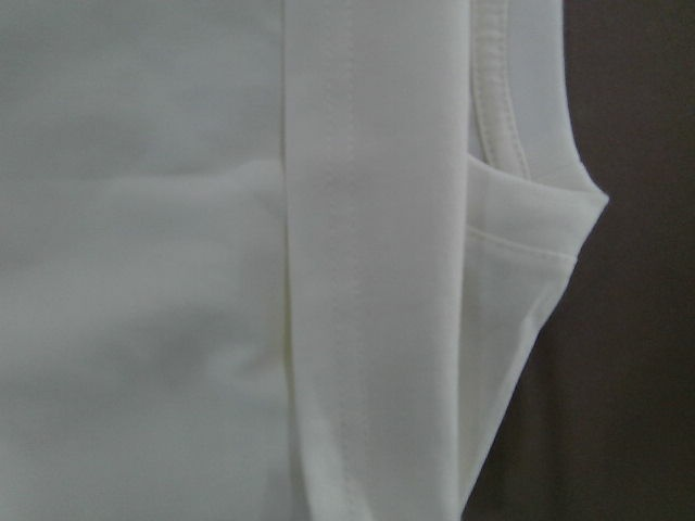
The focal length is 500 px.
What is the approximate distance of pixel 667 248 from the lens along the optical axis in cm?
16.0

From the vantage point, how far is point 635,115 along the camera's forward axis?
6.16 inches

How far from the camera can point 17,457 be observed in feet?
0.480

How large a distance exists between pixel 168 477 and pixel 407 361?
0.260ft

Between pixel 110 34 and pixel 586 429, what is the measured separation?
188 millimetres

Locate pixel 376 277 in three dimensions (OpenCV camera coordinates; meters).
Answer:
(0.008, 0.006, 0.152)

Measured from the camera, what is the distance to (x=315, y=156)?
0.149 m

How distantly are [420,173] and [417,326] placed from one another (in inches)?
1.83

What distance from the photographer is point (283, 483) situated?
0.153 metres

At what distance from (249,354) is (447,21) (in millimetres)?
115

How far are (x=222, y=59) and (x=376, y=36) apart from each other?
0.149 feet

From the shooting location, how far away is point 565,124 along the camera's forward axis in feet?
0.508

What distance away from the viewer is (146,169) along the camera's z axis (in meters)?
0.145

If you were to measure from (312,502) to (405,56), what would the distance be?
0.450 feet

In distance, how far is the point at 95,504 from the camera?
14.8 centimetres

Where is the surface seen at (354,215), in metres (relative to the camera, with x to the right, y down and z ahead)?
(0.002, -0.013, 0.151)

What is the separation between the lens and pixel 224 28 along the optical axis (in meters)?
0.145

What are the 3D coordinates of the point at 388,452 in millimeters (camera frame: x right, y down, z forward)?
(12, 60, 155)
